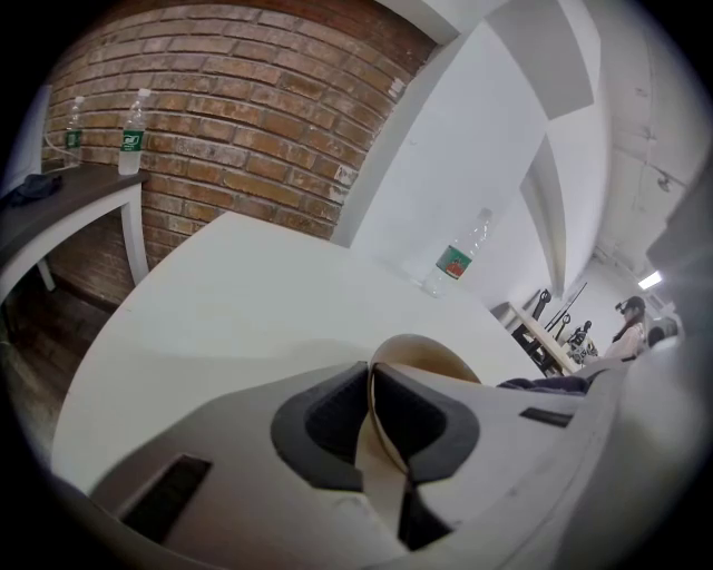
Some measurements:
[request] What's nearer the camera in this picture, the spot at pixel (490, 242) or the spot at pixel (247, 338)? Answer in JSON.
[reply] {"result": "spot at pixel (247, 338)"}
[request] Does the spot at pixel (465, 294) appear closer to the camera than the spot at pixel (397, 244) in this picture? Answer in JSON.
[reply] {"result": false}
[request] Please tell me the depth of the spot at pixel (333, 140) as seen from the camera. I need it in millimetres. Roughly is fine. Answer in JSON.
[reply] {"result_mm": 366}
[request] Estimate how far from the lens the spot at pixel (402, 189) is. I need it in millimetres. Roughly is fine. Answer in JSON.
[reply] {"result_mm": 320}
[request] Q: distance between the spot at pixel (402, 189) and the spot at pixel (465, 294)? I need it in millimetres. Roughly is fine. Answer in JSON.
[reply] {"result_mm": 426}
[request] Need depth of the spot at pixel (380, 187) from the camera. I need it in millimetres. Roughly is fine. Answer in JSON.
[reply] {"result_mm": 309}
